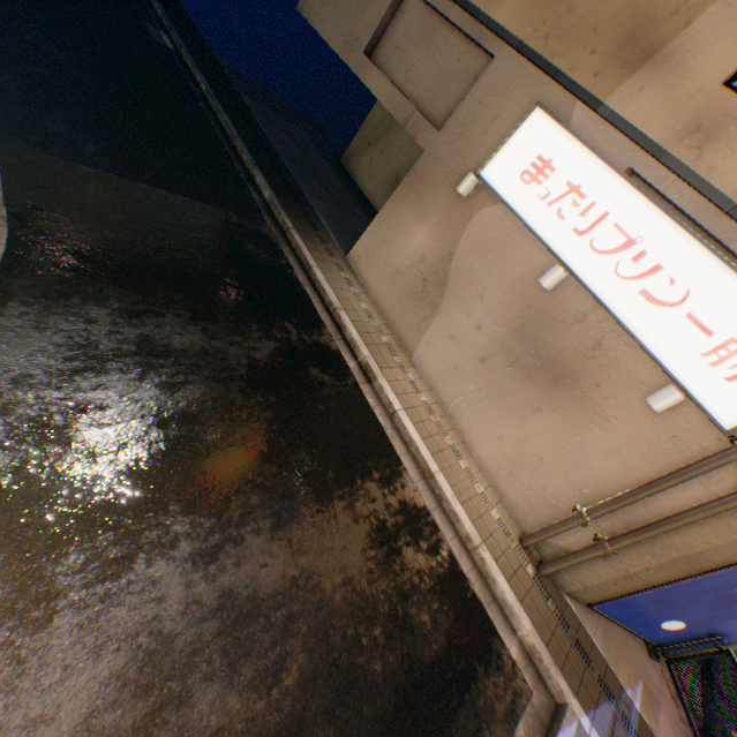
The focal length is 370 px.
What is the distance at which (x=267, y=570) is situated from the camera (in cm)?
417

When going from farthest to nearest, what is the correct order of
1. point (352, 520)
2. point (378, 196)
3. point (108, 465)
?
point (378, 196)
point (352, 520)
point (108, 465)

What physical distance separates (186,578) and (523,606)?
5.32 m

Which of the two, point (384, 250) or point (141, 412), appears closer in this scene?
point (141, 412)

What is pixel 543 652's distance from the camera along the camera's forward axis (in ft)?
18.8

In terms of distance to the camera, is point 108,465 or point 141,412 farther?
point 141,412

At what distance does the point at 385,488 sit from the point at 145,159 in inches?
323

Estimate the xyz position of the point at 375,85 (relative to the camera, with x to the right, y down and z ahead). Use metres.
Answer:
(0.18, -7.31, 9.57)

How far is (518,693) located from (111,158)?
36.9ft

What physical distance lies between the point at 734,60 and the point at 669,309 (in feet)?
11.8

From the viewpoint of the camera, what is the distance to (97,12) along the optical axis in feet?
35.7

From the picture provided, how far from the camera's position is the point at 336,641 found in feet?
13.6

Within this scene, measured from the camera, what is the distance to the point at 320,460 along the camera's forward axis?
563 centimetres

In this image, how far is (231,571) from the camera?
12.9ft

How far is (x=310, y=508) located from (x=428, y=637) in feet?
7.58

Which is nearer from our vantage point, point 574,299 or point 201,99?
point 574,299

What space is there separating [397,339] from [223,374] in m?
4.81

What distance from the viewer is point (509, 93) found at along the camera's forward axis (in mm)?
7386

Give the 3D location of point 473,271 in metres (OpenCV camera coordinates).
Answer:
(2.26, -2.09, 7.97)

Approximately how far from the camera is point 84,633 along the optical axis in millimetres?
3006

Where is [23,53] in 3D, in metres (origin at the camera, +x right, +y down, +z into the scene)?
(-6.89, -6.29, 7.38)

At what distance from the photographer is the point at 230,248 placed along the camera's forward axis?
25.0ft

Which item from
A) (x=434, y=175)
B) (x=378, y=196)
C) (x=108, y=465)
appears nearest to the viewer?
(x=108, y=465)
